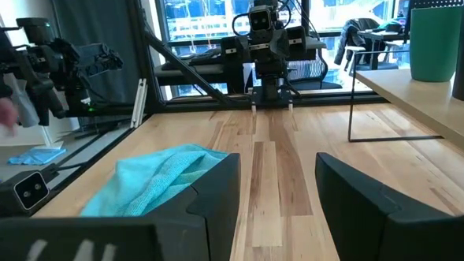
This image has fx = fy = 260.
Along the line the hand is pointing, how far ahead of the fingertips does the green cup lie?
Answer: ~274 millimeters
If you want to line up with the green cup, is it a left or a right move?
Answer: right
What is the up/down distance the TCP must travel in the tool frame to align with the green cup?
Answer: up by 46 millimeters
